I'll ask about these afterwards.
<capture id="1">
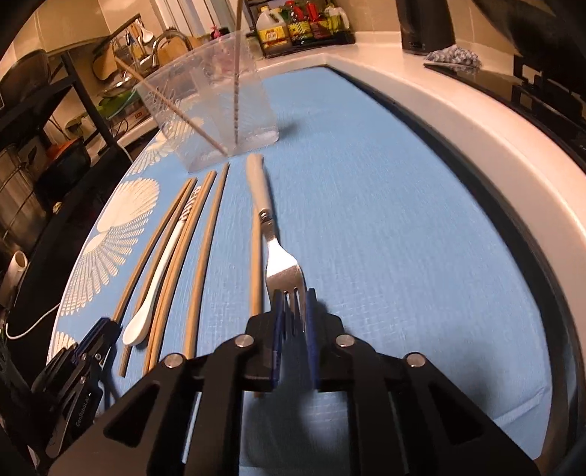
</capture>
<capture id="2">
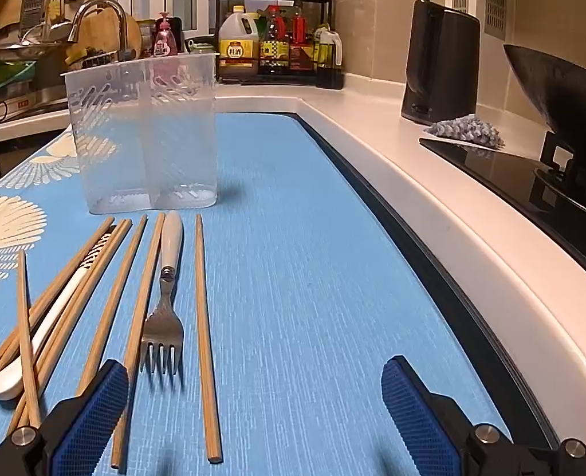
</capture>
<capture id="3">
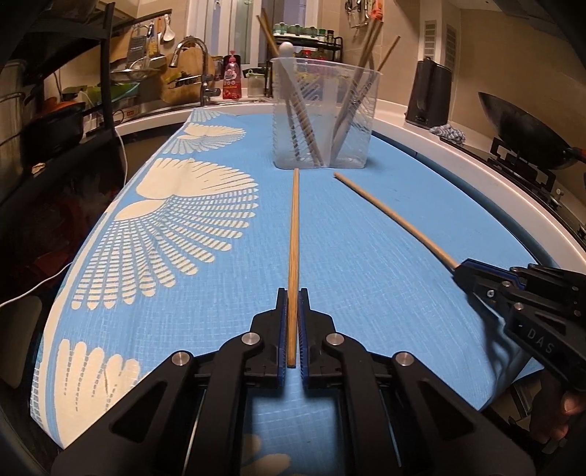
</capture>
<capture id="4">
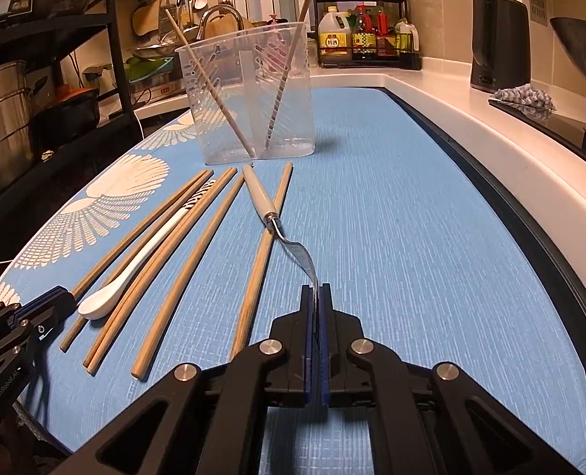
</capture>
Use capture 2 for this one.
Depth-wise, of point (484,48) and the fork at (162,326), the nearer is the fork at (162,326).
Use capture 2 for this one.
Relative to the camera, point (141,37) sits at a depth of 42.6 in.
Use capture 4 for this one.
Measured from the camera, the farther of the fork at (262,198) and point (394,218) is the fork at (262,198).
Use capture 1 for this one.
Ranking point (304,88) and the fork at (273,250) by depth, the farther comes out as point (304,88).
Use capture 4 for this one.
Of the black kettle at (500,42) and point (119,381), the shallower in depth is point (119,381).
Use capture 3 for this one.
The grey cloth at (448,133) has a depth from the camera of 19.9 in.
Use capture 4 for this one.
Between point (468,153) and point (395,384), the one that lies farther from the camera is point (468,153).
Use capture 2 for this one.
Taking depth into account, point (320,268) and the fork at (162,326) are 4.9 in apart.
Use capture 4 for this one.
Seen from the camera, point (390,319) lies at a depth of 5.0 in.
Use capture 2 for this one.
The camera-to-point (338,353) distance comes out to 7.7 in.
